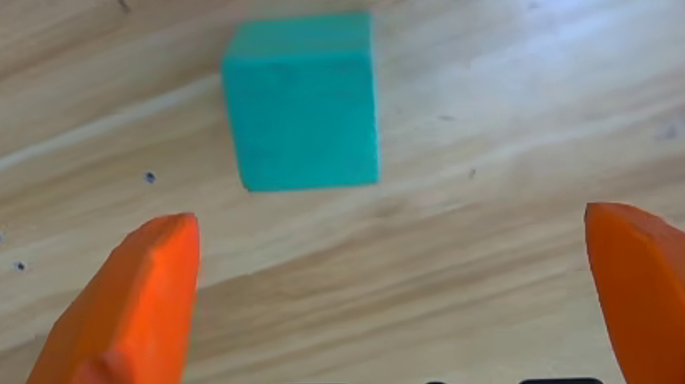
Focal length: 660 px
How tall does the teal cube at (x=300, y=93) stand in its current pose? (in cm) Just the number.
4.2

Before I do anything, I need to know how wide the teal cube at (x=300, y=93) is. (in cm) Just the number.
4.0

